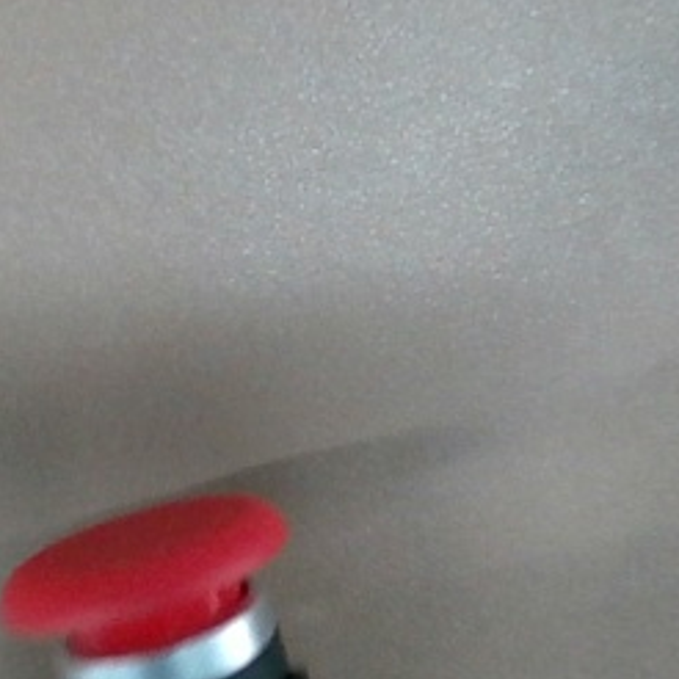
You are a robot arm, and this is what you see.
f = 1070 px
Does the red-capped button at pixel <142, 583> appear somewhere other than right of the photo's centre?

yes

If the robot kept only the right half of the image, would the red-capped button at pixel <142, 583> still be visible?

no

